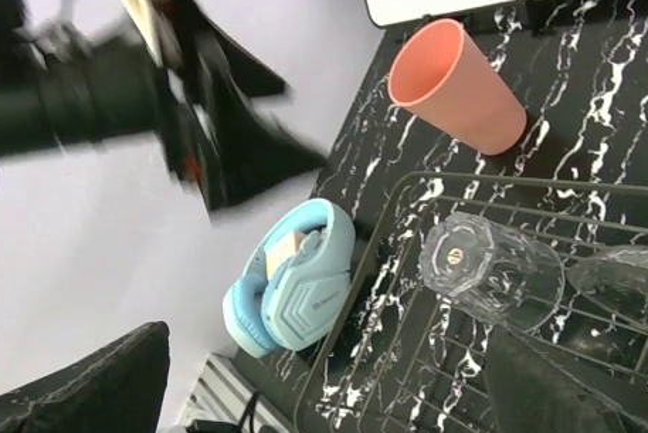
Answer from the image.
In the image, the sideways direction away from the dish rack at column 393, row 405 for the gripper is left.
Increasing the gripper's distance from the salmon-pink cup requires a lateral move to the left.
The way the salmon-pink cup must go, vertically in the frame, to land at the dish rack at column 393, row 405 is down.
